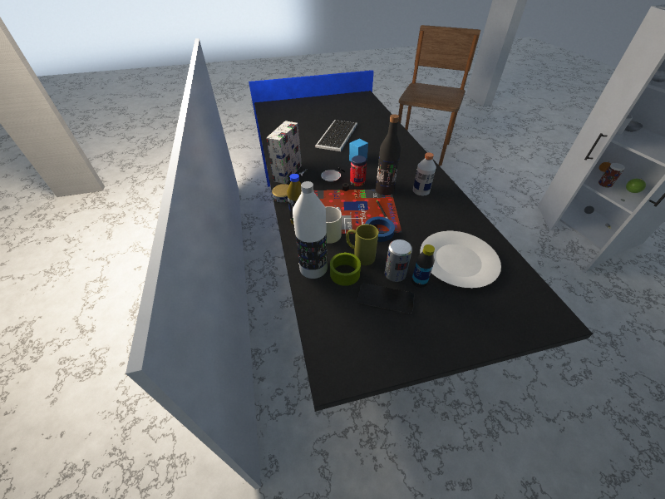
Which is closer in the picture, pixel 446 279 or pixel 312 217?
pixel 312 217

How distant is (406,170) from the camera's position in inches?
55.27

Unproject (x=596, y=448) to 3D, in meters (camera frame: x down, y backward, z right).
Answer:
(0.741, -1.186, 0.982)

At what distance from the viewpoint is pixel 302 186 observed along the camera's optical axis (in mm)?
782

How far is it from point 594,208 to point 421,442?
1971mm

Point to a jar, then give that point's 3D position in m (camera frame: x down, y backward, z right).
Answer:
[358, 170], at (-0.310, -1.259, 0.103)

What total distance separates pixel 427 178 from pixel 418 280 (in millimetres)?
471

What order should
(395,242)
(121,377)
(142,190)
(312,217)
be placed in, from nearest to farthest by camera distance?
(312,217) < (395,242) < (121,377) < (142,190)

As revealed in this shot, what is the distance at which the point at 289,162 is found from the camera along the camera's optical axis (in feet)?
4.318

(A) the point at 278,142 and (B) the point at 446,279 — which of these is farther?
(A) the point at 278,142

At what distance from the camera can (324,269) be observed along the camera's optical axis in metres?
0.976

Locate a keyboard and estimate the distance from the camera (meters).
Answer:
(337, 135), 1.598 meters

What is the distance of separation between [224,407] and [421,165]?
3.342 feet

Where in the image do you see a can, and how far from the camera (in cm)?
(397, 260), 89.5 cm

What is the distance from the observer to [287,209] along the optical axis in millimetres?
1215

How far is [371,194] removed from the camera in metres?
1.279

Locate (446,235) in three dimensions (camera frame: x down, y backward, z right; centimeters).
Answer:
(-4.7, -108.8, 39.0)

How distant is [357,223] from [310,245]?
0.328 meters

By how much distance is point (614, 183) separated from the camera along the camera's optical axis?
1.885 metres

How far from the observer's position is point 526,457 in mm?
1170
